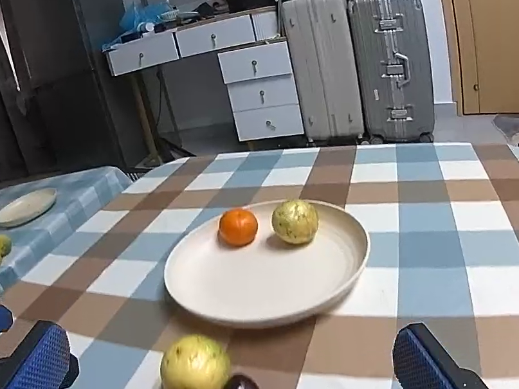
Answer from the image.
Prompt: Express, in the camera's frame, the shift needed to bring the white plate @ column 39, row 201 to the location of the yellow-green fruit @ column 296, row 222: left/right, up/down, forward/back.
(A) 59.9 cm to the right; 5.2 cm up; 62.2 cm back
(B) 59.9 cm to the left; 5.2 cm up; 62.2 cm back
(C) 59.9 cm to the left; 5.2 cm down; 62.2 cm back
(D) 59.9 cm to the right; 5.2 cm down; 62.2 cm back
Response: (D) 59.9 cm to the right; 5.2 cm down; 62.2 cm back

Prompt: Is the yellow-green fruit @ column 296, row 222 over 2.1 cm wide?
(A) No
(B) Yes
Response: (B) Yes

